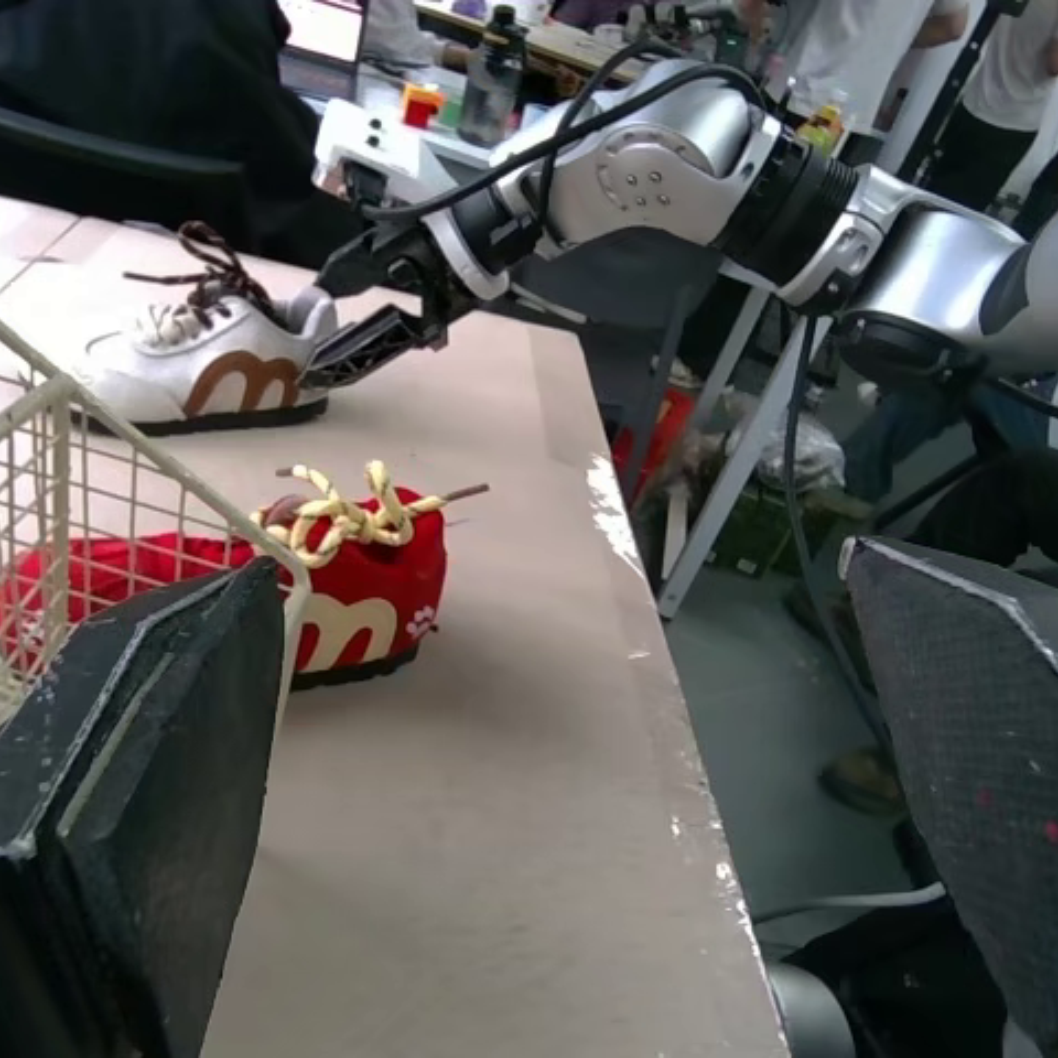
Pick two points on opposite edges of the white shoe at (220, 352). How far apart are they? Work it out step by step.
Real span ~ 9.9 cm
Edge pixels: (162, 305), (304, 420)
Apparent span = sqrt((304 - 162)**2 + (420 - 305)**2) = 183 px
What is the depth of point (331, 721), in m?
0.325
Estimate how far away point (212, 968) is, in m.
0.076
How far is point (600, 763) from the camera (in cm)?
34.5
